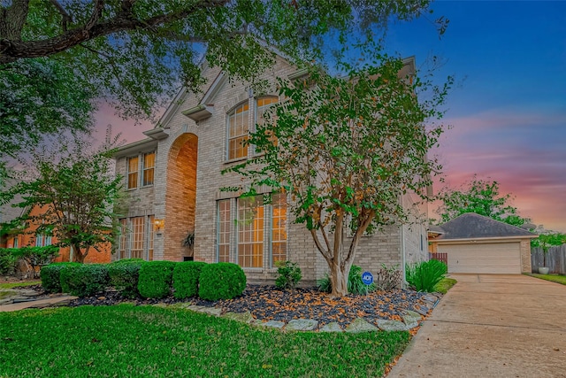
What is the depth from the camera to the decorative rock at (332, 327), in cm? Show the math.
Edges: (319, 329), (341, 329)
Physical span parallel to the image plane ≈ 35.3 cm
Span in the image = 341 − 319 = 22 px
Focal length ≈ 340 px
Distance from the camera = focal length × physical span ÷ span in the image = 340 × 35.3 ÷ 22 = 545.5 cm
